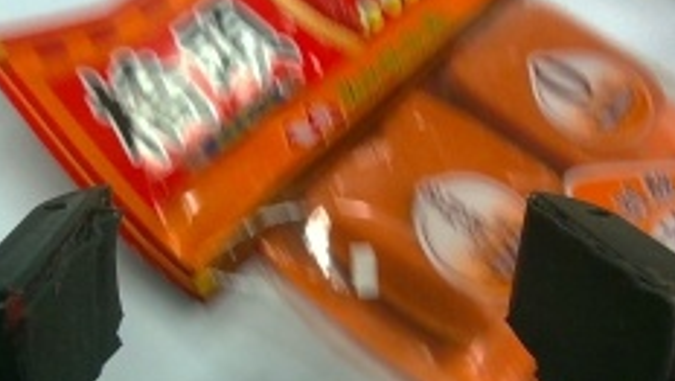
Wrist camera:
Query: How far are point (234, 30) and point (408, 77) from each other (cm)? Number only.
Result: 5.4
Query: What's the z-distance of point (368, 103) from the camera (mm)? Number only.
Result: 185
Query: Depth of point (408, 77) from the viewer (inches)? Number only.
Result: 7.6
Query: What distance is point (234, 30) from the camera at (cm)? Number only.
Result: 19.2
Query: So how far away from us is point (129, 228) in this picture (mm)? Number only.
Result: 150
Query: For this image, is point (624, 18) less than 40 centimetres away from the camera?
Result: yes
